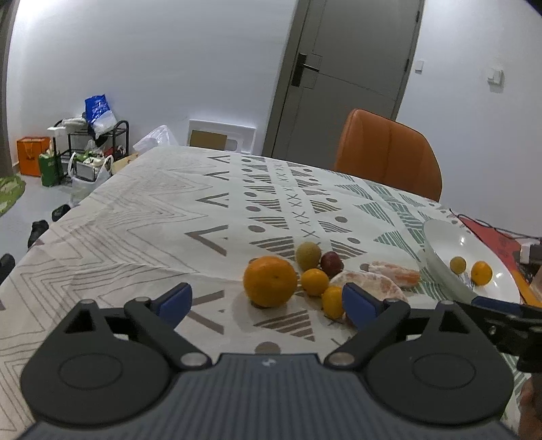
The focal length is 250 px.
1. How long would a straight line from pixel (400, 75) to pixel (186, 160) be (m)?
1.736
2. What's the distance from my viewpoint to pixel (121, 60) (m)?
1.247
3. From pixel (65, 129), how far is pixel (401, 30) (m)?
2.485
